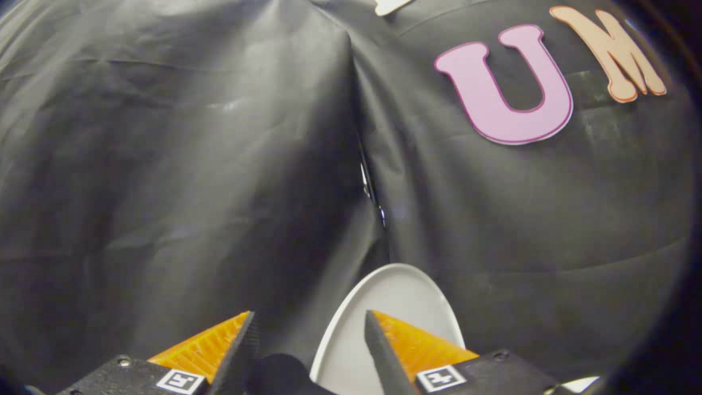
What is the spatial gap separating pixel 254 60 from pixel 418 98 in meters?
0.41

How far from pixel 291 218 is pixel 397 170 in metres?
0.29

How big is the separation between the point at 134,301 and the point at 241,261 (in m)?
0.16

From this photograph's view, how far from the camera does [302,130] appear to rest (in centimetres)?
45.7

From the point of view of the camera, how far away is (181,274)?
0.25 meters

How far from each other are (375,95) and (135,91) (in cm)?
55.1

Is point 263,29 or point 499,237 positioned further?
point 263,29

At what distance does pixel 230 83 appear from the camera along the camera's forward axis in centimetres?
42.9

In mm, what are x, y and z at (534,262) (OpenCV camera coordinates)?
(376, 146, 404)

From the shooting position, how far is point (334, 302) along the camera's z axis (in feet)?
1.15

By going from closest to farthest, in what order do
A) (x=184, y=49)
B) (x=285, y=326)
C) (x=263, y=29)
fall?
(x=285, y=326) → (x=184, y=49) → (x=263, y=29)

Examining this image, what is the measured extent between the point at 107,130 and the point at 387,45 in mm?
734

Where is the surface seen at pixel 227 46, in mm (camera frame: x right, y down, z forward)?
(-281, -420, 463)

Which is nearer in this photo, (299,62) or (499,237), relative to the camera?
(499,237)

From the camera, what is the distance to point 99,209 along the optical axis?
19.4cm

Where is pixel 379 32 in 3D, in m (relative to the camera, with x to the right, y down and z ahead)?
(0.108, -0.589, 0.645)

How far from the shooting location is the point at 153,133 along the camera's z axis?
28.1cm

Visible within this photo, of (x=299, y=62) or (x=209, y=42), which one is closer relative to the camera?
(x=209, y=42)

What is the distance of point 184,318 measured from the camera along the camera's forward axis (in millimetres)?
225

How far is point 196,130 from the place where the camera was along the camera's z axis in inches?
13.58

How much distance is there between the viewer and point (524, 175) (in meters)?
0.43

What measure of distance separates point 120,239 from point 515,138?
2.249ft

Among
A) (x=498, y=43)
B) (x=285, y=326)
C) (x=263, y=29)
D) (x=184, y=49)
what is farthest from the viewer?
(x=263, y=29)
